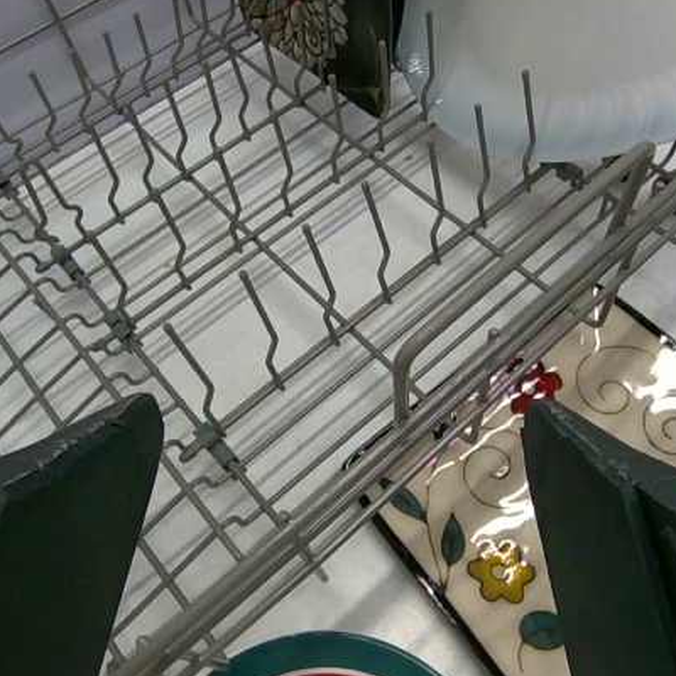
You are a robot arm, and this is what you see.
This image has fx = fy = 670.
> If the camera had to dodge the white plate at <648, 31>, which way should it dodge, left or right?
Left
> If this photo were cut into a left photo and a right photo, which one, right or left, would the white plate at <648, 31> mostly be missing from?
Left
